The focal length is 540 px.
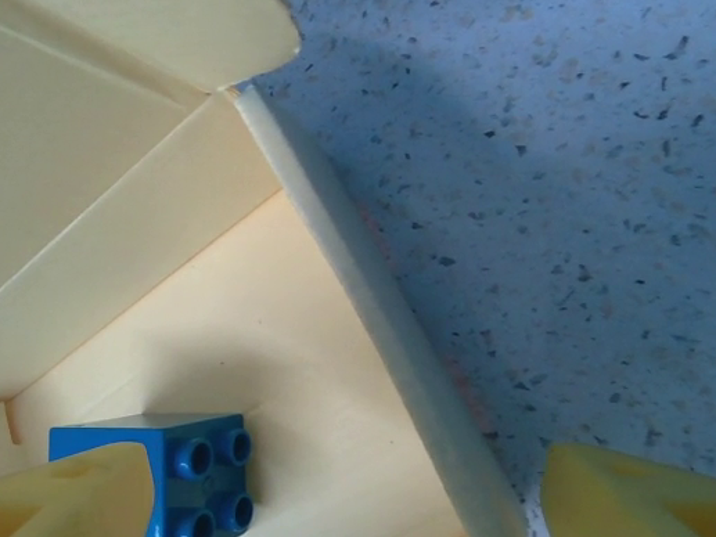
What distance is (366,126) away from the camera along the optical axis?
14.5 centimetres

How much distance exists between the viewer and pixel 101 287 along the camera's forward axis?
0.152 meters

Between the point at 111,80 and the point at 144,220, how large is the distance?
0.161ft

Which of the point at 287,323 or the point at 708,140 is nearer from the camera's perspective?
the point at 708,140

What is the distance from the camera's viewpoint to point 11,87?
8.4 cm

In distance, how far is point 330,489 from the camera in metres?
0.138

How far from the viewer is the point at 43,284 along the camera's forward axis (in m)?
0.138

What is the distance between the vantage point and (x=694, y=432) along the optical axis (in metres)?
0.109

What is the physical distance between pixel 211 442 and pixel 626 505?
9.8 cm

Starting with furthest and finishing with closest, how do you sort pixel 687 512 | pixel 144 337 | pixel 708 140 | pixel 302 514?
pixel 144 337, pixel 302 514, pixel 708 140, pixel 687 512

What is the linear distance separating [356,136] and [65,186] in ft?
0.237

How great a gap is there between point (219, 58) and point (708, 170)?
0.325ft

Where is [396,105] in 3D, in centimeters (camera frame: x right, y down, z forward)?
(1.0, -4.2, 14.2)

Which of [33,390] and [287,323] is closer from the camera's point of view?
[287,323]

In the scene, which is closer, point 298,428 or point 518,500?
point 518,500

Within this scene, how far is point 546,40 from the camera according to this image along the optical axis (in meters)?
0.128

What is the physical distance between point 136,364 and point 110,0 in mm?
122

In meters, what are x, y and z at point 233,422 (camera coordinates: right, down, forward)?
(-0.034, 0.042, 0.145)

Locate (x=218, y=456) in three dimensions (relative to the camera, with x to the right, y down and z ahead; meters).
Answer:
(-0.036, 0.048, 0.136)

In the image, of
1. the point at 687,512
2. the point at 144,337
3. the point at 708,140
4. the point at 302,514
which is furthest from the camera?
the point at 144,337

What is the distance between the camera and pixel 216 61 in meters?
0.092

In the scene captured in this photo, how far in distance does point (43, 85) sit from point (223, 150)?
0.143ft

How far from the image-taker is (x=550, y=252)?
4.85 inches
